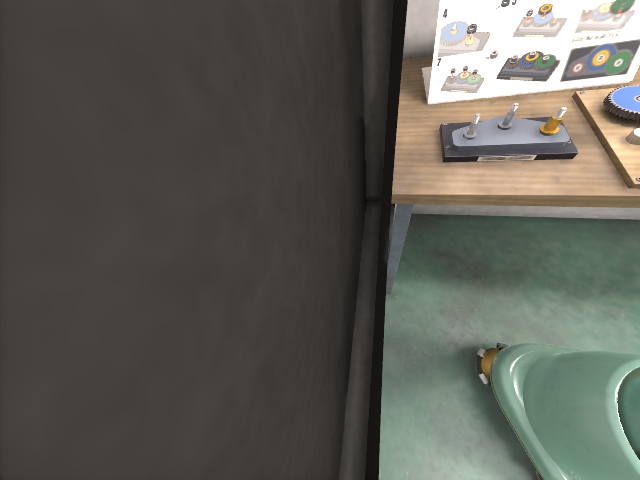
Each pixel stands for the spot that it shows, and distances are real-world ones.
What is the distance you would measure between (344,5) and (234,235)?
1.953 feet

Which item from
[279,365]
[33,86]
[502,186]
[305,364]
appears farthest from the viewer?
[502,186]

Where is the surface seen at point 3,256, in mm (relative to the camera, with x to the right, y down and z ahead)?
(-87, 5, 62)

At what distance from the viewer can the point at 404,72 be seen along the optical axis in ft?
2.317

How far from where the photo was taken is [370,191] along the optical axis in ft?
4.838

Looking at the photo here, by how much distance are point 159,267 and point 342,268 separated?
22.87 inches

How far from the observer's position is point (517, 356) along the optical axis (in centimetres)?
77.9

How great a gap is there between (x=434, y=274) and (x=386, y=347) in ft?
1.532

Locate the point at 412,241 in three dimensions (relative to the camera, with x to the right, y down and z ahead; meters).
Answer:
(0.552, 0.009, 1.344)

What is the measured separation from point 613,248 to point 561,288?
36.0 centimetres

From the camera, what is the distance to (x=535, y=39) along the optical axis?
502 mm

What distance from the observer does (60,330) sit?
7.4cm

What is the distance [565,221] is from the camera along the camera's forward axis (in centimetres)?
123.0

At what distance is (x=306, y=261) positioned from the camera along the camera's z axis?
32.5cm

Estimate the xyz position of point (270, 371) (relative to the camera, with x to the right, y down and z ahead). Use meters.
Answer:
(-0.051, 0.134, 0.230)

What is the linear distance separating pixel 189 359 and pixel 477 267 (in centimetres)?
140.9

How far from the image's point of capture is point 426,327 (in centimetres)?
110.5

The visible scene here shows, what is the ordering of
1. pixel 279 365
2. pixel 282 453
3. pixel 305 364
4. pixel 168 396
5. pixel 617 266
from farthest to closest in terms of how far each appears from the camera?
1. pixel 617 266
2. pixel 305 364
3. pixel 282 453
4. pixel 279 365
5. pixel 168 396

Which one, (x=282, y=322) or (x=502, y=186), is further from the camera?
(x=502, y=186)

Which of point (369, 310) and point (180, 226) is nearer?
point (180, 226)

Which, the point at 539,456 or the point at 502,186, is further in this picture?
the point at 539,456

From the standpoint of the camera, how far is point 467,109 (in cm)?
56.7

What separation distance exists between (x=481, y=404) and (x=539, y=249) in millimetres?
835
